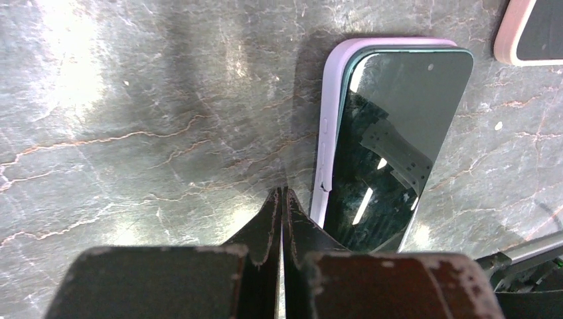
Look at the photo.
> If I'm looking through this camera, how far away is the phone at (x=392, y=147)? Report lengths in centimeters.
14.8 centimeters
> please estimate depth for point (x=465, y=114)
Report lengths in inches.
7.2 inches
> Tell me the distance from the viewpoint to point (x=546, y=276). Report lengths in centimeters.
34.9 centimeters
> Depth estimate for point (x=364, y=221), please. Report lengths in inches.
6.6 inches
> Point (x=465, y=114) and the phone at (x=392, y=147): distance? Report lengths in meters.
0.072 meters
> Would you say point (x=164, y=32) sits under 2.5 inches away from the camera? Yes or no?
No
